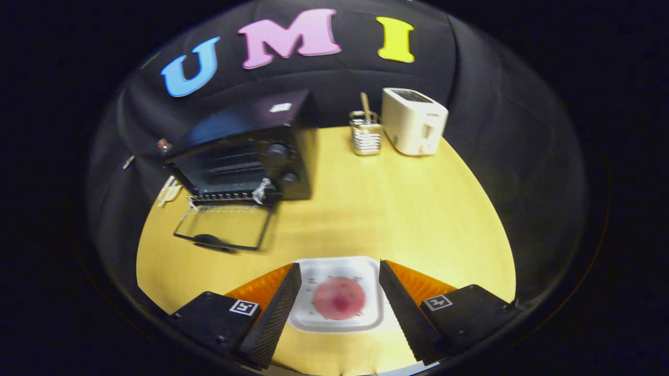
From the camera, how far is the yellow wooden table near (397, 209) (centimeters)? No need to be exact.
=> Approximately 31 centimeters
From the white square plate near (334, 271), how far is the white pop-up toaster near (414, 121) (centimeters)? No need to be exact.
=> Approximately 38 centimeters
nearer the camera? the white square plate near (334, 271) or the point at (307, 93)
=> The white square plate near (334, 271)
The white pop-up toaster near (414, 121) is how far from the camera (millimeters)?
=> Approximately 326 millimeters
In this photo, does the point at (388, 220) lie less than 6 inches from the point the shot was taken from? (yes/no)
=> No
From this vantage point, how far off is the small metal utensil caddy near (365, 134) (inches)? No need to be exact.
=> Approximately 15 inches
